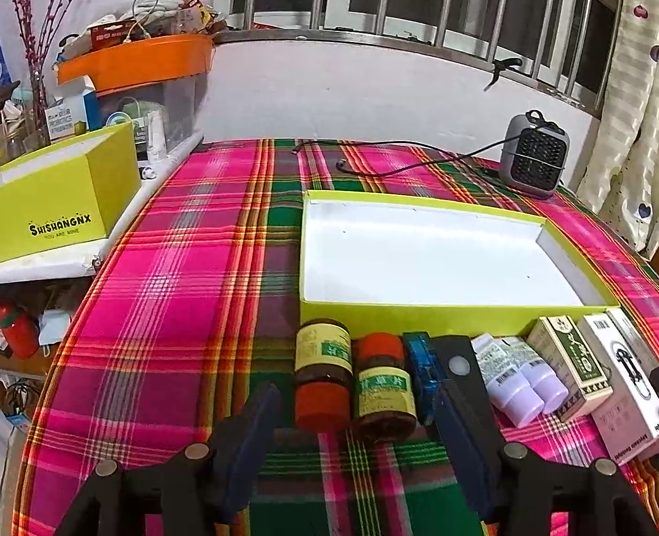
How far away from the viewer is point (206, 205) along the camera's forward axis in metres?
0.34

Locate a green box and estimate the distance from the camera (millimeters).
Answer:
[569,363], 161 millimeters

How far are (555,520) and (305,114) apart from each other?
2.509 feet

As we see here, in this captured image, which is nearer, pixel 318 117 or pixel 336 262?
pixel 336 262

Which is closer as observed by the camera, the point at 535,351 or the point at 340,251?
the point at 535,351

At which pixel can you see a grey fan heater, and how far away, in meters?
(535, 161), 0.451 meters

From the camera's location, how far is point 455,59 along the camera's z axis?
0.60 metres

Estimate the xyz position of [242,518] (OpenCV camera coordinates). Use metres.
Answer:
(-0.044, 0.117, 0.117)

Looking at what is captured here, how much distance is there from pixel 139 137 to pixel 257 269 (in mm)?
405

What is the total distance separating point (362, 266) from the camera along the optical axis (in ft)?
0.88

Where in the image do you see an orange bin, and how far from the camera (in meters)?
(139, 63), 0.382 meters

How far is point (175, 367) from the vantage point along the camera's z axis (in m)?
0.18

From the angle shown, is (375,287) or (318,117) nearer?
(375,287)

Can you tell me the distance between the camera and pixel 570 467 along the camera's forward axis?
0.06m

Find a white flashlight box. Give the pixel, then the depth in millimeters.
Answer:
(625,390), 131 millimeters

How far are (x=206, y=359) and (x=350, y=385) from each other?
9.4 cm

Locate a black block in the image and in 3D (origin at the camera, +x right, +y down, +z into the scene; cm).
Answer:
(458, 369), at (7.3, 5.7, 16.9)

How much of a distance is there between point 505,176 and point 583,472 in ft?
1.76

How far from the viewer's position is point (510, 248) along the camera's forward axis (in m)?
0.32

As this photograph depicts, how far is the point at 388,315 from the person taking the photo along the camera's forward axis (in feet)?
0.64

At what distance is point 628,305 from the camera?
0.864 feet

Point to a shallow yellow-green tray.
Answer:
(439,311)

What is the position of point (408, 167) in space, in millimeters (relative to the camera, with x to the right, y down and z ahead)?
(119, -157, 480)
